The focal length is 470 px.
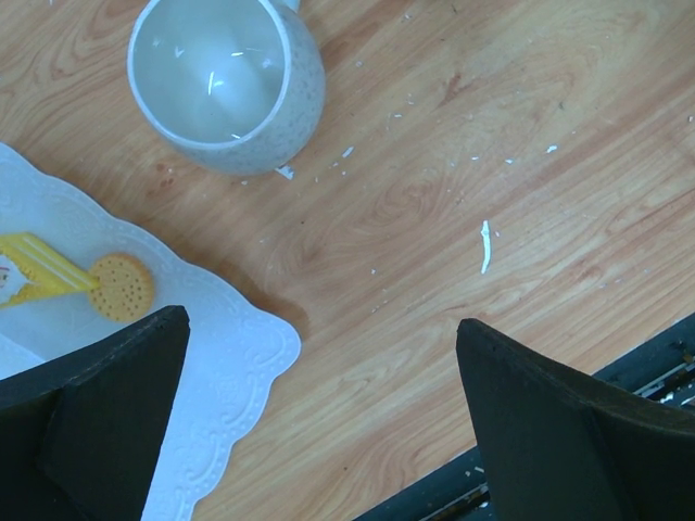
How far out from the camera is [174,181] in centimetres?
30.8

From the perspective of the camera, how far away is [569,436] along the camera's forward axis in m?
0.082

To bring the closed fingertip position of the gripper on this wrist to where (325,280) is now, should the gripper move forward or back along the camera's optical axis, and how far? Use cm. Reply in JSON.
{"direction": "forward", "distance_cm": 16.4}

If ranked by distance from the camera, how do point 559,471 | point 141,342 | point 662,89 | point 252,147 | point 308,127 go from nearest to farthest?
point 559,471 < point 141,342 < point 252,147 < point 308,127 < point 662,89

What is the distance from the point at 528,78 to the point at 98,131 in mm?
279

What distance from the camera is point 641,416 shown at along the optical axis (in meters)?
0.074

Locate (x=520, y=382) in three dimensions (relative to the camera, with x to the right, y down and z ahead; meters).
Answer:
(0.037, 0.026, 0.101)

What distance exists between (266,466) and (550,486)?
0.284 meters

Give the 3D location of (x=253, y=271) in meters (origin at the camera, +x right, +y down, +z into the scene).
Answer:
(-0.064, 0.008, 0.314)

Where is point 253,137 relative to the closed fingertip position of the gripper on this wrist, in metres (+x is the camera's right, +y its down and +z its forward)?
(-0.035, -0.077, 0.066)

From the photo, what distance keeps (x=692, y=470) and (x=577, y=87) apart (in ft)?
0.934

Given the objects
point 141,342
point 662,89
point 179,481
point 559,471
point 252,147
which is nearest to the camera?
point 559,471

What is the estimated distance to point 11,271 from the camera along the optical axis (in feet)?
0.913

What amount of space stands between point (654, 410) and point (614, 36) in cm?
27.9

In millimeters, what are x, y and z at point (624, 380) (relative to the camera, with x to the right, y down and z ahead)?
(182, 79, 315)

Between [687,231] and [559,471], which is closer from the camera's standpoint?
[559,471]

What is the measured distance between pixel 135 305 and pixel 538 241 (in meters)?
0.266

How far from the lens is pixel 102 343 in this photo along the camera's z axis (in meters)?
0.107

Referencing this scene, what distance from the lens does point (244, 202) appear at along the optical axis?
1.010 feet

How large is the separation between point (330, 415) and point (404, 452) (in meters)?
0.057

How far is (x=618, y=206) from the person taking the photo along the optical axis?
29.7cm

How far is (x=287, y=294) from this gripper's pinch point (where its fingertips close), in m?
0.170

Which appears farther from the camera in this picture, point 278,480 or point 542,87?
point 278,480

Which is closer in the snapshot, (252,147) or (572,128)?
(252,147)

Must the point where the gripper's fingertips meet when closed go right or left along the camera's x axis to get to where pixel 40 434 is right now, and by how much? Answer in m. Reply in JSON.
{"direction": "left", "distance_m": 0.040}

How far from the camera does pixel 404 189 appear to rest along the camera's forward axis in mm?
302

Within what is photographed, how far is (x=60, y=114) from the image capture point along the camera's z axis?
30.5cm
